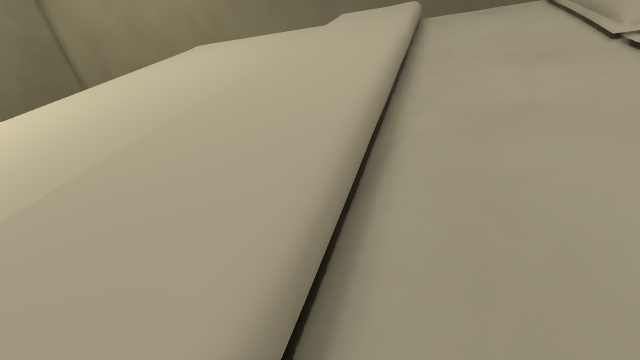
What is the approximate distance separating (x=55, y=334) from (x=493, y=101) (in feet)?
1.805

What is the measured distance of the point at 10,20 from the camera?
238.7 cm

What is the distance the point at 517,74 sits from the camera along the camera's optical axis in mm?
586

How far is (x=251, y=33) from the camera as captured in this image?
219.9 cm

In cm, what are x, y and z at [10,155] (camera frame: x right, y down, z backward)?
(-56.5, -4.5, -62.6)

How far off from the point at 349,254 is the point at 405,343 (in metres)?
0.090

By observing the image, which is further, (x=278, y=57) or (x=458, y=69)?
(x=278, y=57)

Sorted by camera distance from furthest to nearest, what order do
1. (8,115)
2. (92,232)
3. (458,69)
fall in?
(8,115)
(458,69)
(92,232)

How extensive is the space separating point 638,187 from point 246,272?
1.085 feet

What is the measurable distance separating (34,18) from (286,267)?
3.349m

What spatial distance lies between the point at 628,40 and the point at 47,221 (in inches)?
36.35

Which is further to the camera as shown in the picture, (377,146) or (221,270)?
(377,146)

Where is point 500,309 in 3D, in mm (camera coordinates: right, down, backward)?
(115, 83, -219)

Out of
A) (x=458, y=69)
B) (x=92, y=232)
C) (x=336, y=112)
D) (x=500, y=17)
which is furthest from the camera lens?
(x=500, y=17)

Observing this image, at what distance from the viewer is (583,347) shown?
0.624 ft

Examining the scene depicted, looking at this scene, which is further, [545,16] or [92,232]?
[545,16]

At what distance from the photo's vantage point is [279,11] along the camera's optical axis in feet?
6.805

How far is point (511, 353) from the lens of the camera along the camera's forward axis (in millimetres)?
194

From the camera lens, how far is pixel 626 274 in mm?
224

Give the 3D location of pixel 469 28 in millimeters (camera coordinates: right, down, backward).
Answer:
(431, -437, -990)

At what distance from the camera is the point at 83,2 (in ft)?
8.014

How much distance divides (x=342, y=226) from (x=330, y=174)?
53 millimetres

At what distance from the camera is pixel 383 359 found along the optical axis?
0.673 feet
